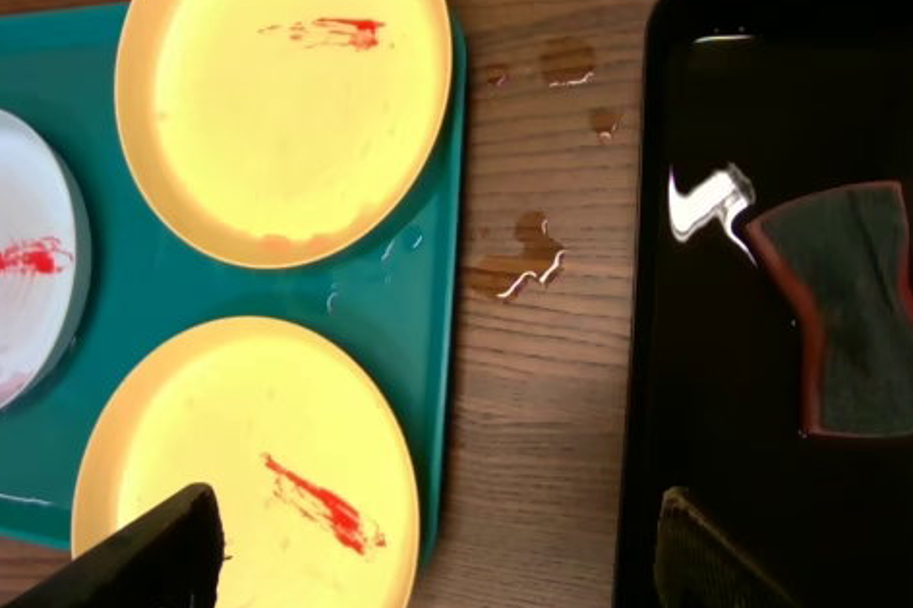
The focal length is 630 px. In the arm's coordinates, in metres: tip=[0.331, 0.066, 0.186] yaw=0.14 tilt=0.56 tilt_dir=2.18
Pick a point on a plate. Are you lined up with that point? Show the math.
Plate: at (289, 53)
Where the gripper would land: (556, 396)
Error right in the picture ≈ -0.130 m
Error up in the picture ≈ 0.168 m
Picture right, in the arm's axes = (cos(yaw), sin(yaw)) = (cos(0.14), sin(0.14)) = (0.990, 0.140)
Picture up, in the arm's axes = (-sin(yaw), cos(yaw)) = (-0.140, 0.990)
Move = error right · picture right + error up · picture up = -0.130 · (0.990, 0.140) + 0.168 · (-0.140, 0.990) = (-0.152, 0.148) m
Target = tip + move = (0.331, 0.066) + (-0.152, 0.148) = (0.179, 0.214) m
Distance to move = √((-0.152)² + 0.148²) = 0.212 m
Lined up (within 0.02 m)? 0.212 ≥ 0.02, so no
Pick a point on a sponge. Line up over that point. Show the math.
Sponge: at (886, 386)
Where the gripper would land: (556, 396)
Error right in the picture ≈ 0.118 m
Error up in the picture ≈ 0.010 m
Picture right, in the arm's axes = (cos(yaw), sin(yaw)) = (cos(0.14), sin(0.14)) = (0.990, 0.140)
Picture up, in the arm's axes = (-sin(yaw), cos(yaw)) = (-0.140, 0.990)
Move = error right · picture right + error up · picture up = 0.118 · (0.990, 0.140) + 0.010 · (-0.140, 0.990) = (0.115, 0.026) m
Target = tip + move = (0.331, 0.066) + (0.115, 0.026) = (0.446, 0.092) m
Distance to move = √(0.115² + 0.026²) = 0.118 m
Lined up to begin with (within 0.02 m)? 0.118 ≥ 0.02, so no
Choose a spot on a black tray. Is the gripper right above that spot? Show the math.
Black tray: at (890, 78)
Where the gripper would land: (556, 396)
Error right in the picture ≈ 0.133 m
Error up in the picture ≈ 0.129 m
Picture right, in the arm's axes = (cos(yaw), sin(yaw)) = (cos(0.14), sin(0.14)) = (0.990, 0.140)
Picture up, in the arm's axes = (-sin(yaw), cos(yaw)) = (-0.140, 0.990)
Move = error right · picture right + error up · picture up = 0.133 · (0.990, 0.140) + 0.129 · (-0.140, 0.990) = (0.114, 0.146) m
Target = tip + move = (0.331, 0.066) + (0.114, 0.146) = (0.445, 0.212) m
Distance to move = √(0.114² + 0.146²) = 0.185 m
Lined up (within 0.02 m)? 0.185 ≥ 0.02, so no
